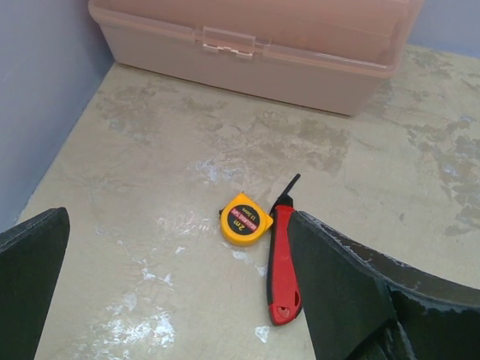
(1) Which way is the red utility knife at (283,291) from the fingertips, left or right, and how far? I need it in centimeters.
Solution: 10.6cm right
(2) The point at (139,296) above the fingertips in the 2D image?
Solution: no
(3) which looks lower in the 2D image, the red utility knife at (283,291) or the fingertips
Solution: the red utility knife at (283,291)
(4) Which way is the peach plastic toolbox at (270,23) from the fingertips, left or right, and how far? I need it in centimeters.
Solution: 9.9cm right
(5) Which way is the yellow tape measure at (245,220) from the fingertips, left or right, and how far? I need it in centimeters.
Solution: 6.9cm right
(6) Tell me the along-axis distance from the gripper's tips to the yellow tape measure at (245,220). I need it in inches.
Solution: 6.5in
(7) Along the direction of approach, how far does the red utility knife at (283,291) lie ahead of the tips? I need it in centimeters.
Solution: 8.3cm
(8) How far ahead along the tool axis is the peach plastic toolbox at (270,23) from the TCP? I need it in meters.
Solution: 0.343m
